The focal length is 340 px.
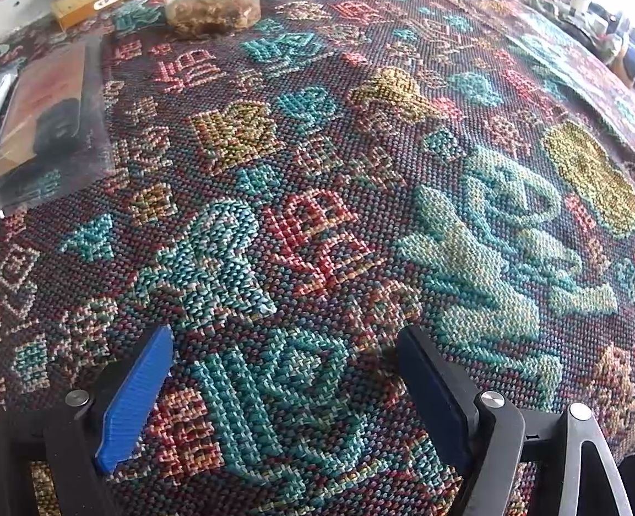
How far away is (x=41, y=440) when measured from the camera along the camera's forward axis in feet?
0.17

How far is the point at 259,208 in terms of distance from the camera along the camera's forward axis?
0.15 meters

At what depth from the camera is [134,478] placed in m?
0.09

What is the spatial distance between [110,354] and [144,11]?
344mm

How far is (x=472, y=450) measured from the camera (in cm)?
6.2

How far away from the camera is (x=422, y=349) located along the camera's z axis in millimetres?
99

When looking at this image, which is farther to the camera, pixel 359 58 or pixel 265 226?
pixel 359 58

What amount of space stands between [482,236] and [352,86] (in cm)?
11.9

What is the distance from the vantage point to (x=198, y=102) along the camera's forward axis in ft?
0.59

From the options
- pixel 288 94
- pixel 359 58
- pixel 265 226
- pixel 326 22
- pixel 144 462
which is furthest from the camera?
pixel 326 22

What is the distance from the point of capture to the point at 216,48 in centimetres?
21.1

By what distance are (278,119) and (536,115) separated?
0.631ft

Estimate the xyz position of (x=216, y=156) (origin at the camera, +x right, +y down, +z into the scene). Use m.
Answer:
(-0.050, -0.050, 0.158)

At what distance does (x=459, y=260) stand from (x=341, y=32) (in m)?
0.20

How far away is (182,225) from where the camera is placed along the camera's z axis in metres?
0.14

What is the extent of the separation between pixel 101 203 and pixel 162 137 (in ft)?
0.16

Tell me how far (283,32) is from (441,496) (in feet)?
0.99

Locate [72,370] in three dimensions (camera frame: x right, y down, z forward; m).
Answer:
(-0.096, 0.047, 0.105)

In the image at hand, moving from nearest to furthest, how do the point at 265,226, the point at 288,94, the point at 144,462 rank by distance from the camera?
1. the point at 144,462
2. the point at 265,226
3. the point at 288,94

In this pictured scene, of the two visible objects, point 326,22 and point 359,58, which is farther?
point 326,22

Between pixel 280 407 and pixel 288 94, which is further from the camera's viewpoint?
pixel 288 94

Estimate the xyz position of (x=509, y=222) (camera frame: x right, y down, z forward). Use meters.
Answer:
(0.097, -0.016, 0.151)

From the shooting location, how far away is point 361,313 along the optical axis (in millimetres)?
127
